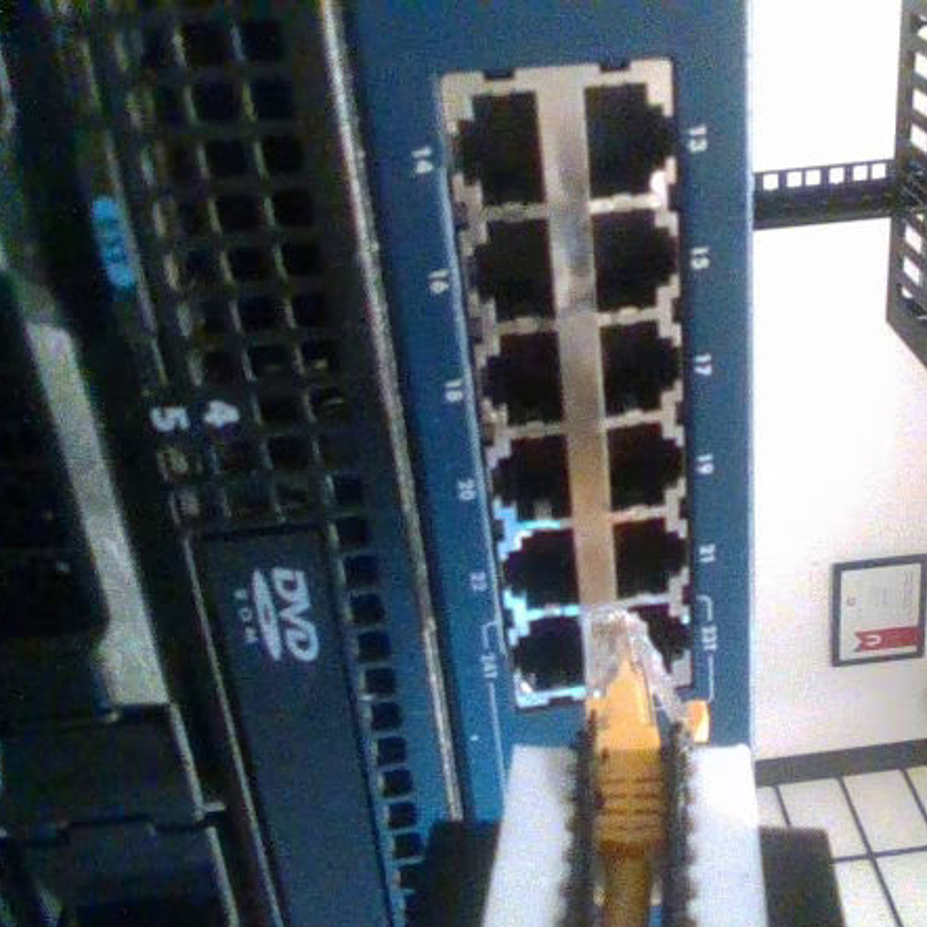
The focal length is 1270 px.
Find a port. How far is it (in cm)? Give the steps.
Pixel: (630, 131)
Edges: (626, 84), (633, 191)
Size in the image = √((633 - 626)² + (191 - 84)²) = 107 px
True size ≈ 1.1 cm
Depth = focal length × true size / size in the image = 1270 × 1.1 / 107 = 13.1 cm
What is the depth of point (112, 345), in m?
0.132
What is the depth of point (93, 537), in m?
0.140
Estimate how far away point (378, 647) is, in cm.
15.7
